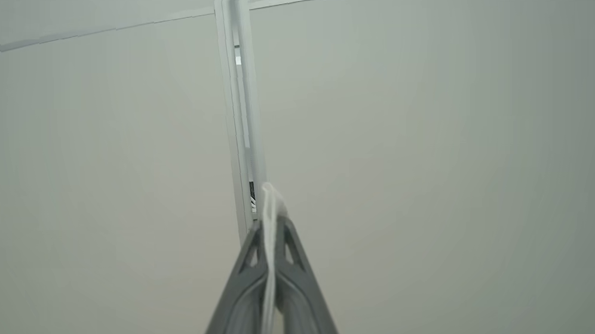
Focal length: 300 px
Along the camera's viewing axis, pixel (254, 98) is 599 mm out.
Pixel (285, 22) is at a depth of 607 mm.
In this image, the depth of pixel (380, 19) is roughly 611 mm.
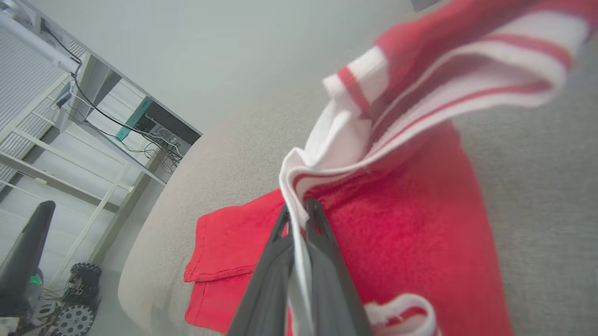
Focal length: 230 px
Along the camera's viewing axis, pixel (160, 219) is 484 mm out.
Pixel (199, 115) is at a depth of 1002 mm.
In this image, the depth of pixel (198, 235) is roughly 293 mm.
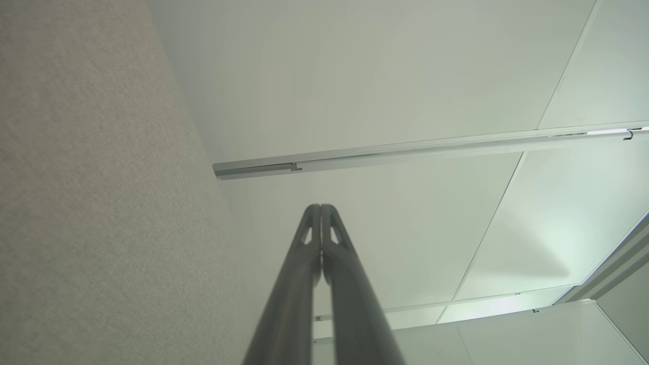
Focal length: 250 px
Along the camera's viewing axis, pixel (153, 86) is 266 mm out.
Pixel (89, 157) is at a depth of 175 mm.
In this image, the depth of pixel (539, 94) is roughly 575 mm.
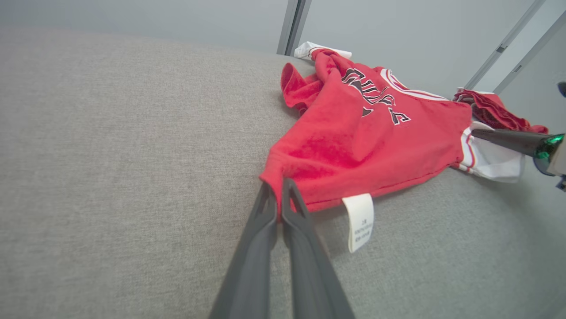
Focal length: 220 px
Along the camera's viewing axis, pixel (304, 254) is 65 mm out.
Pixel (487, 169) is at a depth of 246 mm.
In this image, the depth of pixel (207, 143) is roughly 172 mm.
